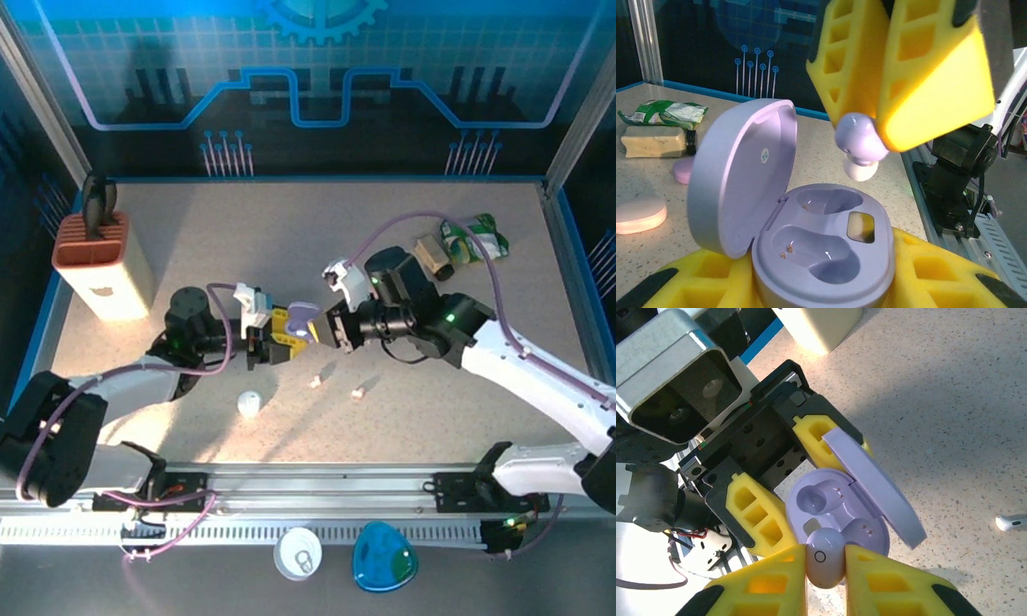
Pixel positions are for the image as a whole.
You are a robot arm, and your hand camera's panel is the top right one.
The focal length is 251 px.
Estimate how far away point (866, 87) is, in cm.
9.4
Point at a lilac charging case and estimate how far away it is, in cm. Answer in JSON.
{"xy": [828, 250], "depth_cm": 7.1}
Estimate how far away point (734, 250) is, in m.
0.060
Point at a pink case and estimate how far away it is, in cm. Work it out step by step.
Position in the image: (640, 215)
Endpoints: (638, 199), (643, 231)
Span in the image = sqrt((643 - 638)**2 + (231 - 199)**2) = 32 px
True span ~ 4.0 cm
Depth = focal length * true span / span in the image = 251 * 4.0 / 32 = 31.4 cm
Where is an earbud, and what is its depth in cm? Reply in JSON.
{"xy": [860, 144], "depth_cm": 7.4}
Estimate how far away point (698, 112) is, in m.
0.538
